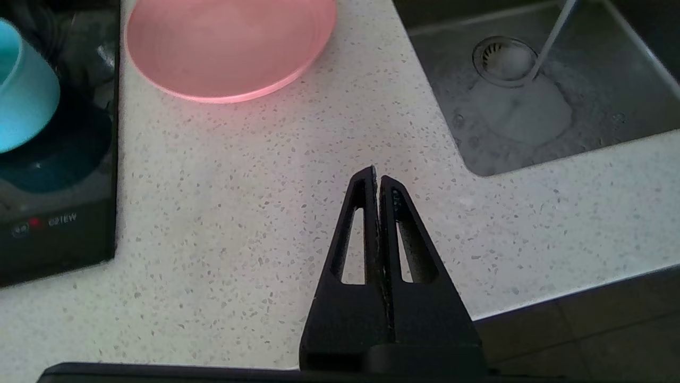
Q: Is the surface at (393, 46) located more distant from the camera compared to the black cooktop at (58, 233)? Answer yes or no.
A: yes
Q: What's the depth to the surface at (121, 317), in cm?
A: 25.0 cm
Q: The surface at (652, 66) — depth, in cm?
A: 57.2 cm
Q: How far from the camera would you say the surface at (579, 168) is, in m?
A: 0.279 m
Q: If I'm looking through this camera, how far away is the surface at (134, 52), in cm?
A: 31.2 cm
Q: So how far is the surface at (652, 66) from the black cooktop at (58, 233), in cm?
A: 84.2 cm
